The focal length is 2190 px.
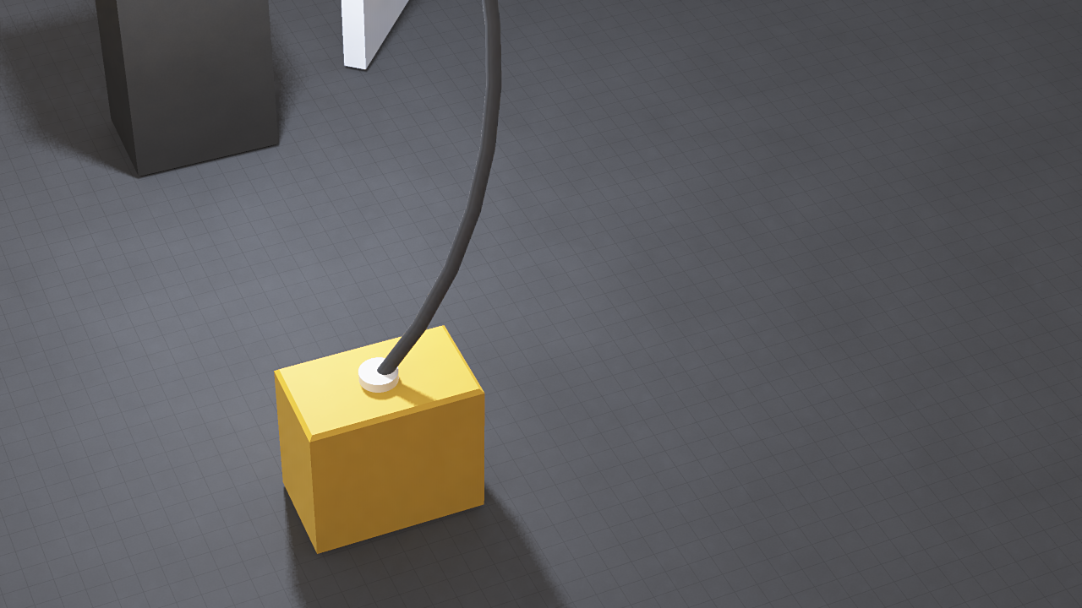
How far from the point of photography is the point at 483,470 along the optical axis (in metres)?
1.058

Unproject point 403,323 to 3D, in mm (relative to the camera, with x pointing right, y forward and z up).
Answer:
(-74, 1177, -10)

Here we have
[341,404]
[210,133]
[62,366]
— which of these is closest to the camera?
[341,404]

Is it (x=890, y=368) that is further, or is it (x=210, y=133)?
(x=210, y=133)

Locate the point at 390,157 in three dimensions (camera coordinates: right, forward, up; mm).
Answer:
(-88, 1287, 86)

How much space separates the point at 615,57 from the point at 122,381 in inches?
15.79

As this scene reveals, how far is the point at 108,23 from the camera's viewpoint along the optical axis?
4.028 feet

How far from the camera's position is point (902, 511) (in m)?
1.079

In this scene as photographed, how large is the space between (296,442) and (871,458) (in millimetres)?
292

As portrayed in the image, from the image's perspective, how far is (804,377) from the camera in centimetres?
115.1

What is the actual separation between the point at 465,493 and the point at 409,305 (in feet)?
0.518

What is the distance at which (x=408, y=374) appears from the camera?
40.57 inches

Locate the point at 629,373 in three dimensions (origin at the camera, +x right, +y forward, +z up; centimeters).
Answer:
(4.6, 115.0, -3.7)

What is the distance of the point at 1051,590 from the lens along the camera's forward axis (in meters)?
1.042

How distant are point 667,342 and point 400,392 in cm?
20.0

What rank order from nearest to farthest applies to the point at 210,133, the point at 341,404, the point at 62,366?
the point at 341,404
the point at 62,366
the point at 210,133

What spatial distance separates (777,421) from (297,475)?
0.825 ft

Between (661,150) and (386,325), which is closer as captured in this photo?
(386,325)

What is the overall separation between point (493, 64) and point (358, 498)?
0.711 feet

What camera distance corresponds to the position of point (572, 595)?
3.390 feet

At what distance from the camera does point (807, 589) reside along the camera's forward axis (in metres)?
1.039

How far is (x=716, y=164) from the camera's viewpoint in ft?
4.226

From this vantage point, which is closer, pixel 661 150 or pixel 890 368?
pixel 890 368
